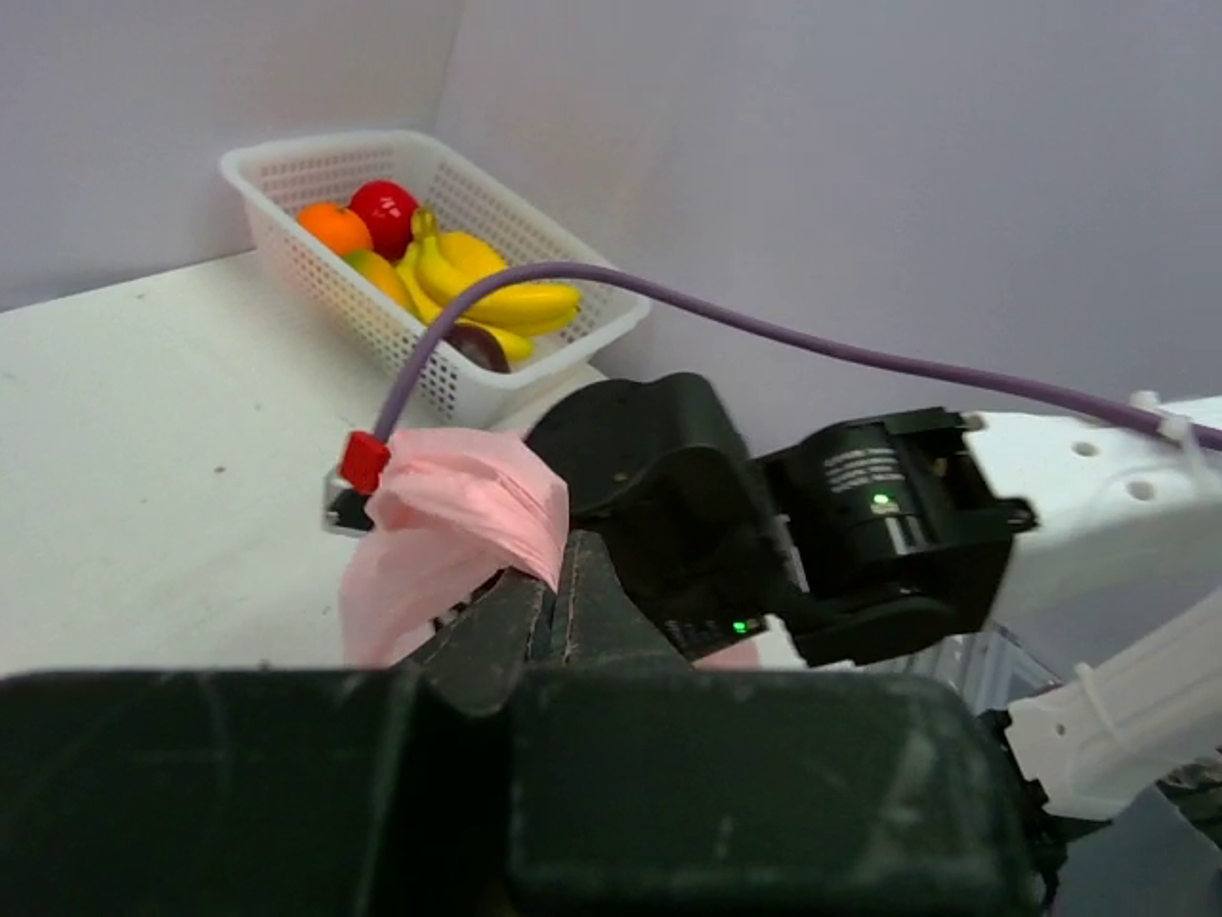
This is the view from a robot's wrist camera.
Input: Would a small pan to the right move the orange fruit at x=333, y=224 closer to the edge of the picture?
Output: yes
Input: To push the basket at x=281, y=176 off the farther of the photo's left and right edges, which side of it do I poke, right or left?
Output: left
